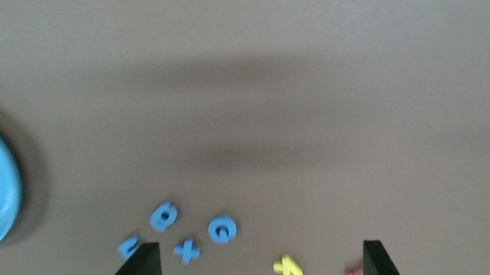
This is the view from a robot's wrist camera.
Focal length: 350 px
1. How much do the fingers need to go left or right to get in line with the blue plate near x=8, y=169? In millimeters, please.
294 to the left
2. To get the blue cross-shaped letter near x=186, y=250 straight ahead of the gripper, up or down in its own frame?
down
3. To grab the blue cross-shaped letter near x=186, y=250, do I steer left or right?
left
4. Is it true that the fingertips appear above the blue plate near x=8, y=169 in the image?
no
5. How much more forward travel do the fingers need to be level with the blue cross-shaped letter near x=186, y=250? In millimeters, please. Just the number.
233
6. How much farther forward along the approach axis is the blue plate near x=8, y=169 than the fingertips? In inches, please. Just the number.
8.6
